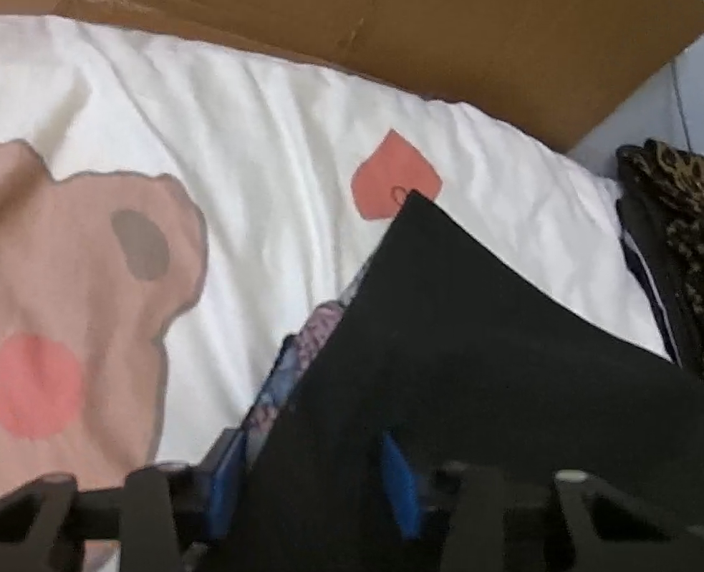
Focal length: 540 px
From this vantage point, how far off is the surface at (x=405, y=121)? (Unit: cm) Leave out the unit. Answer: 33.3
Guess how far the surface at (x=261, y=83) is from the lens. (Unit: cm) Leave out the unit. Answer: 29.3
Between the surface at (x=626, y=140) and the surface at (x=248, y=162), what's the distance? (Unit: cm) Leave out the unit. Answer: 37.6
